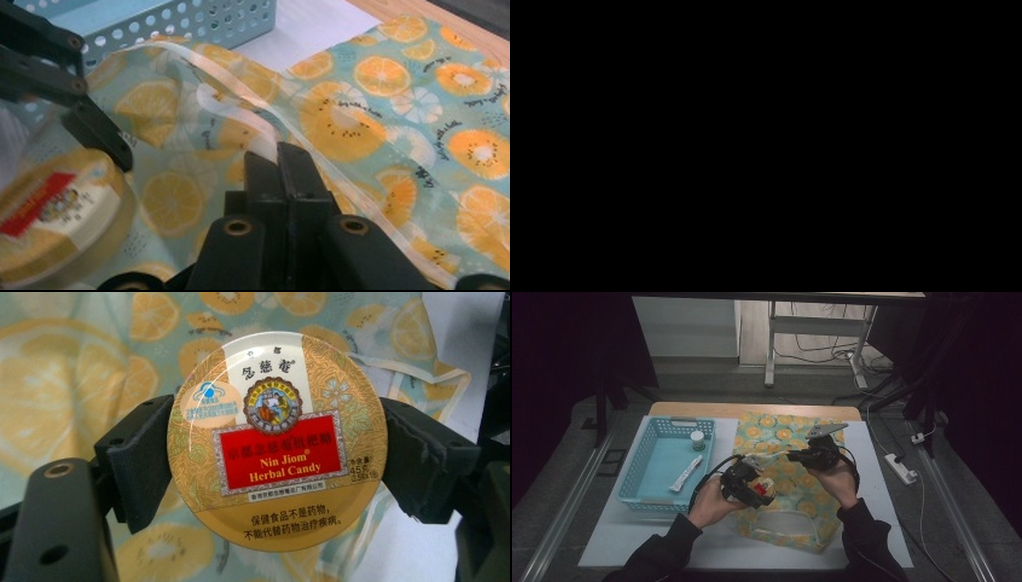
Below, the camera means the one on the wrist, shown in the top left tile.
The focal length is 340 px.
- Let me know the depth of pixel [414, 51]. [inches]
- 13.4 inches
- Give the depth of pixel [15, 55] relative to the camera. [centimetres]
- 14.6 centimetres
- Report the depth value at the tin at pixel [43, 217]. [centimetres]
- 13.8 centimetres
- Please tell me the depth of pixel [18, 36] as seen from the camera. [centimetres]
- 15.6 centimetres
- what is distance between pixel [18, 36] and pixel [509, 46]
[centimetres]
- 44.6 centimetres
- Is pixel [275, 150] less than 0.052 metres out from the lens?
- no
